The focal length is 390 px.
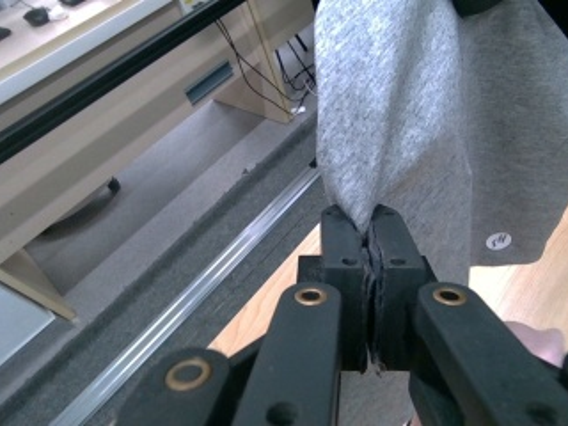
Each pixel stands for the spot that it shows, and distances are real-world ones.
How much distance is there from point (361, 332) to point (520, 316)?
396mm

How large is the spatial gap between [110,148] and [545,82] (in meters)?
1.304

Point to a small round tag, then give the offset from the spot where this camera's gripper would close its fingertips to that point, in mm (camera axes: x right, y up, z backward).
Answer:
(496, 240), offset (112, -10, -116)

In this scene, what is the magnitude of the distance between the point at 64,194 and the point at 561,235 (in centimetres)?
128.2

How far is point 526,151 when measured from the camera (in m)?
0.183

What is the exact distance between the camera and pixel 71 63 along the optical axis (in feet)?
3.551

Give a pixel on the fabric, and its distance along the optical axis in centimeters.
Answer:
(439, 116), 9.5 centimeters

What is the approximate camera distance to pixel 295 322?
2.55 inches

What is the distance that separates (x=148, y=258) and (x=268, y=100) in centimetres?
83.4

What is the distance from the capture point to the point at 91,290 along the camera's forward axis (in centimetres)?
145.3

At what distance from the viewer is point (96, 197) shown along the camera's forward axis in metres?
1.776

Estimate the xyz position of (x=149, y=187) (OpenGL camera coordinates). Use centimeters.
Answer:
(-58.3, 11.3, -175.0)

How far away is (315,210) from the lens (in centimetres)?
138.6

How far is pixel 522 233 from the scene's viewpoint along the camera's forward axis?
8.65 inches

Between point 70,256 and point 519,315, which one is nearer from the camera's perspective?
point 519,315

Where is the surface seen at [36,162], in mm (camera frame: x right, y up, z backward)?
(-695, 143, -1148)

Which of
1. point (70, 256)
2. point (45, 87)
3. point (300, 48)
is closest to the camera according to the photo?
point (45, 87)

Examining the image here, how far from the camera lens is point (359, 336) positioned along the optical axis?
8.0 cm

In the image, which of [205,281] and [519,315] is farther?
[205,281]
